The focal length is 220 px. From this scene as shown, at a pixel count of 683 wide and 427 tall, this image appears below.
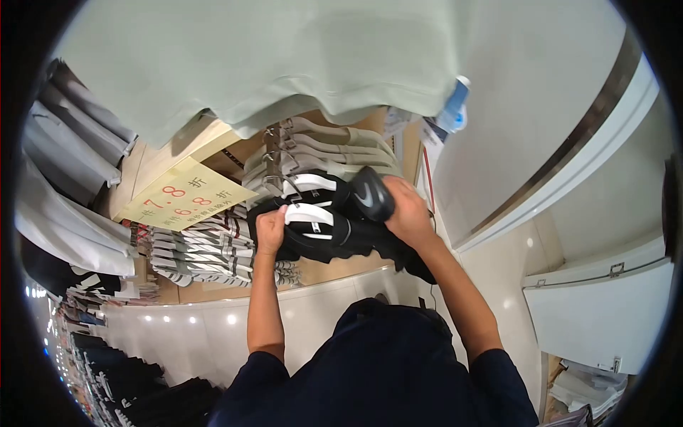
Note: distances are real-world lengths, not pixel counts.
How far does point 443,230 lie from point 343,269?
797 millimetres

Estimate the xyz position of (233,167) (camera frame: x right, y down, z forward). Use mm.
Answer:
(-431, -152, 729)

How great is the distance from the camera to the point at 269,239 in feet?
1.516

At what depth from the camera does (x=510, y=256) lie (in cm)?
106.0

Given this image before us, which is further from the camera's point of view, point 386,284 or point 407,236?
point 386,284

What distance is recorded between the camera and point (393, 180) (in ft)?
1.370

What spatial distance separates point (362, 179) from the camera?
386 millimetres

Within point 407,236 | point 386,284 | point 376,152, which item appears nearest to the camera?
point 407,236

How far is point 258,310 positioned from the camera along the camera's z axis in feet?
1.381

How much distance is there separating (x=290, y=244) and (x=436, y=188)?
1.224m

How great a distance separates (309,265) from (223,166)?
101.0 cm

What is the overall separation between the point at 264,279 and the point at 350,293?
3.943 feet

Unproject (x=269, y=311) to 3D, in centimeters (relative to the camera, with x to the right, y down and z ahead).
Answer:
(-17.6, 23.2, 42.8)

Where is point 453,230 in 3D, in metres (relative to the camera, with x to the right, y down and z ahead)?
(0.831, 0.176, 1.556)

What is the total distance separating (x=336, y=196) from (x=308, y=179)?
76 mm

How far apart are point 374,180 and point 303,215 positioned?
15.4 centimetres

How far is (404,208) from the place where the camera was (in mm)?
382

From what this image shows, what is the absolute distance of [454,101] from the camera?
0.533 feet

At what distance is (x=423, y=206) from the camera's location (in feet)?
1.299

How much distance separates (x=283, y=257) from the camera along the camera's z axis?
0.727 metres

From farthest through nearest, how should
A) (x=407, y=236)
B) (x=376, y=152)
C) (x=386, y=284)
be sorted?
(x=386, y=284) → (x=376, y=152) → (x=407, y=236)
